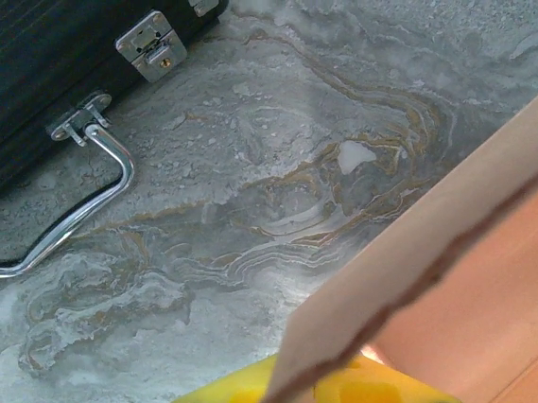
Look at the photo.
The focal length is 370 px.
### Swinging the camera left or right would put the bent metal handle farther from the centre of view. Which is it?
right

### When adding a border on one side to centre the bent metal handle, which side is left without a border, right or left?
right

### Would turning the camera left swing it away from or toward the metal latch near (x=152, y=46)?
toward

### Moving the metal latch away from the photo's centre by pulling: which side is the puller on, left or right?
left

